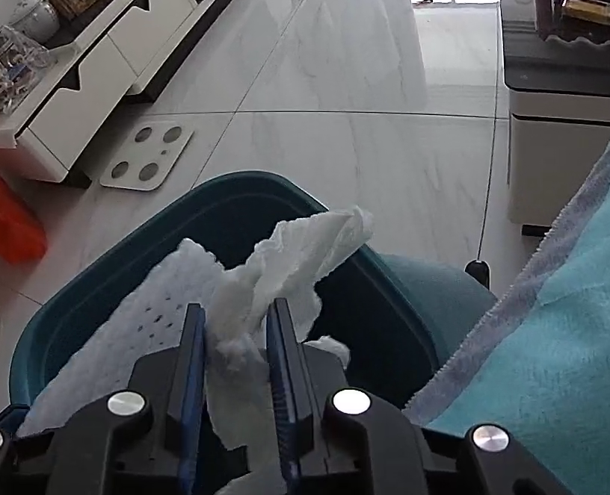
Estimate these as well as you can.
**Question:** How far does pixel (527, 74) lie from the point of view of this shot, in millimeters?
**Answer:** Roughly 551 millimeters from the viewpoint.

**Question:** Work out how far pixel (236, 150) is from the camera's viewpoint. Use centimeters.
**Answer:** 126.6 centimeters.

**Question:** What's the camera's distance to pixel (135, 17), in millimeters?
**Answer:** About 1439 millimeters.

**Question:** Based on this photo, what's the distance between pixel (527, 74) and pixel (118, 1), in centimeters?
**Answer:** 141.1 centimeters

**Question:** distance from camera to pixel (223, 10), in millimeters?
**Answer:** That's 1843 millimeters.

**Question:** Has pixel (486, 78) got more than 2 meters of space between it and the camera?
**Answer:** no

